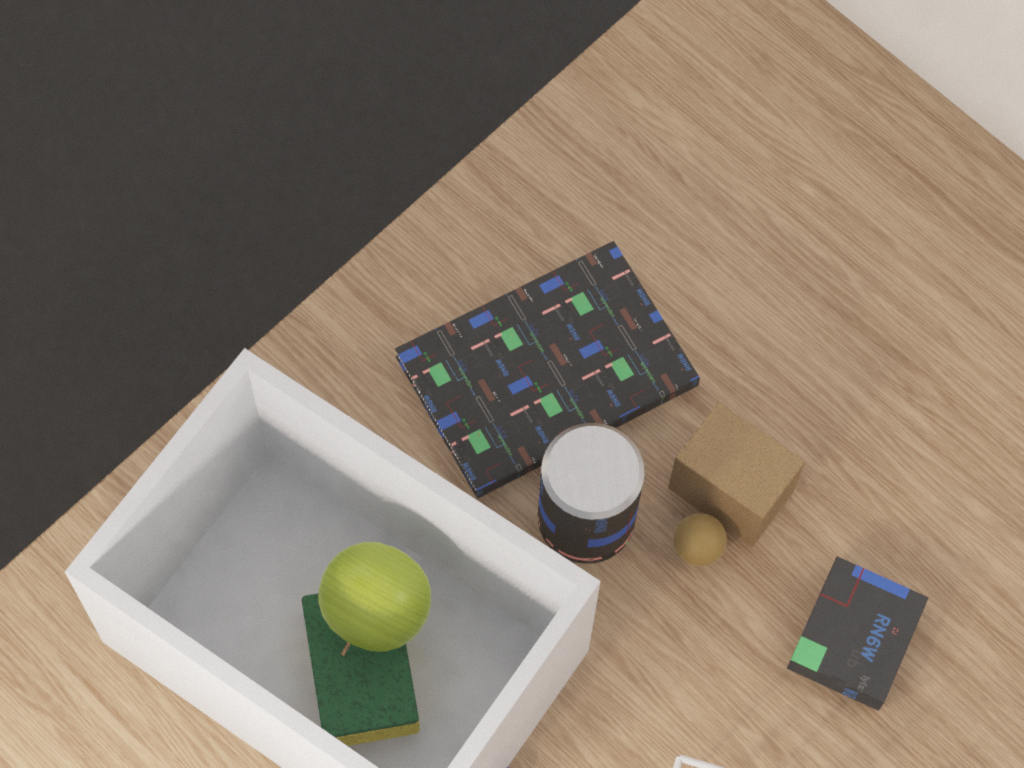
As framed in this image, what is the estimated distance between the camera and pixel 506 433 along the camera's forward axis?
171.9 cm

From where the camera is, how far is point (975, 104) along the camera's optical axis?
6.014 ft

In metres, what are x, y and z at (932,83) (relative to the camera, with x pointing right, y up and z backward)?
(0.348, 0.249, -1.859)

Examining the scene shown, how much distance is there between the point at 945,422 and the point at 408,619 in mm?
467

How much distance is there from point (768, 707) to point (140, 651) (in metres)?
0.460

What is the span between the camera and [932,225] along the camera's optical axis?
1.813 metres

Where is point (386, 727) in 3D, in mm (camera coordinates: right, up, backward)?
(-90, -246, -1607)

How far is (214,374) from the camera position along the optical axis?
243.9cm

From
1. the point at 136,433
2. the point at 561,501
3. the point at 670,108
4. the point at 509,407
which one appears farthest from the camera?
the point at 136,433

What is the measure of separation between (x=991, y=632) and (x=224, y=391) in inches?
23.61

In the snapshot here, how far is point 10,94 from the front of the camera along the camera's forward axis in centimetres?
256.8

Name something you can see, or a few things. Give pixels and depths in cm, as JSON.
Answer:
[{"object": "box", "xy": [858, 633], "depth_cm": 165.2}]

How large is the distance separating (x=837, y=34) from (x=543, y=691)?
2.111ft

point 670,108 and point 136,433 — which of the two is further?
point 136,433

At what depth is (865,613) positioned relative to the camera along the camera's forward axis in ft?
5.439

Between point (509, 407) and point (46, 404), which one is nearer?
point (509, 407)

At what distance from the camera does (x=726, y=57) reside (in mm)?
1870

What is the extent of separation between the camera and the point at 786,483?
1653 mm
